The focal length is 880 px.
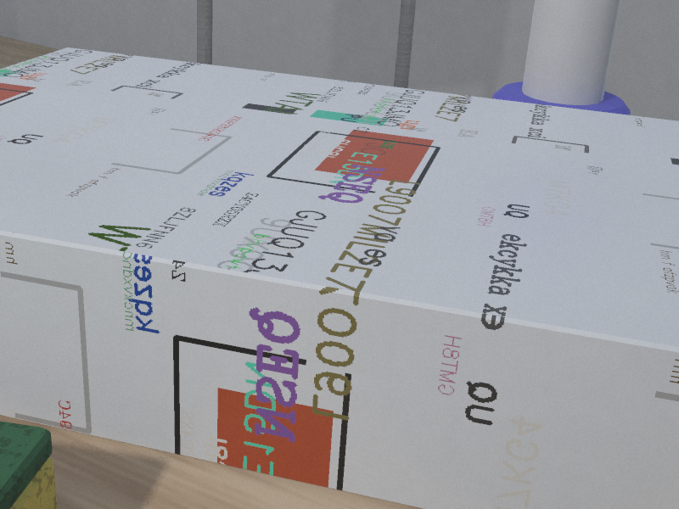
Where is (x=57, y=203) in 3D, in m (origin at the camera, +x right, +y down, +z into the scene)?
(-0.071, -0.013, 0.222)

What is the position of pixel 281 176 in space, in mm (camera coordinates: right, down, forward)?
(-17, -22, 252)

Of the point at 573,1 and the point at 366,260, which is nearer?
the point at 366,260

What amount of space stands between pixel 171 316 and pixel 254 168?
0.07 meters

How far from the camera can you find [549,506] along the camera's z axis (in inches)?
7.62

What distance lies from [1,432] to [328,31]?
314.8 centimetres

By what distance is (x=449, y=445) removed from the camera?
19.4cm

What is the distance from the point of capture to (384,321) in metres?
0.19

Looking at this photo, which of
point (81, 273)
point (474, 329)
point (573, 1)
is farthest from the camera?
point (573, 1)

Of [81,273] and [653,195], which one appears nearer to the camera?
[81,273]

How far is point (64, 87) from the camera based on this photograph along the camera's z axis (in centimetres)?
32.9

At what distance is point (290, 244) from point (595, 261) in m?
0.07

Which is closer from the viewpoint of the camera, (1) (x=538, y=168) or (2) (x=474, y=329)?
(2) (x=474, y=329)

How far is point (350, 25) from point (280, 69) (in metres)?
0.37

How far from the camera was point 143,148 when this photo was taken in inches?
10.51

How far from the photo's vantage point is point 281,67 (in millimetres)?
3381

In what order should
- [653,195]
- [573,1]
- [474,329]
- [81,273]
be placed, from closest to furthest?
[474,329] < [81,273] < [653,195] < [573,1]

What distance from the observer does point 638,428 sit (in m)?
0.18

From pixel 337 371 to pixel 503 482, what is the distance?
44 millimetres

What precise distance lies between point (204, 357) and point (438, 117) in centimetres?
15.6

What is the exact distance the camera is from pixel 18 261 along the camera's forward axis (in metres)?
0.21

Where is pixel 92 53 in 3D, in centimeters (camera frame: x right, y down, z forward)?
(-10.8, -8.8, 38.5)

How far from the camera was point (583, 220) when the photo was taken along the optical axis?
0.769 feet
